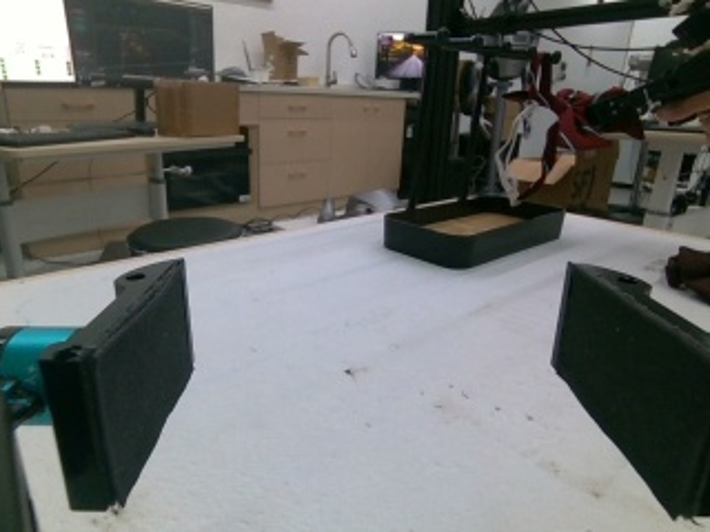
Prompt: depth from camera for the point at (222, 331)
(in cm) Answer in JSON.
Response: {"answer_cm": 29.2}

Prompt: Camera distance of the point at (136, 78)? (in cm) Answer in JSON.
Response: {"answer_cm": 171.0}

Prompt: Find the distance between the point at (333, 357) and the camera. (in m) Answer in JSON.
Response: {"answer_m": 0.268}

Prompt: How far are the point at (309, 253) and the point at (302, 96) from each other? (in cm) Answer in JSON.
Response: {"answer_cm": 275.5}

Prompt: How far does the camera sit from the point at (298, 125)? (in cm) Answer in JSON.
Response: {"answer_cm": 301.7}

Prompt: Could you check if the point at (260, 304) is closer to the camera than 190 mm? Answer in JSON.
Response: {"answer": false}

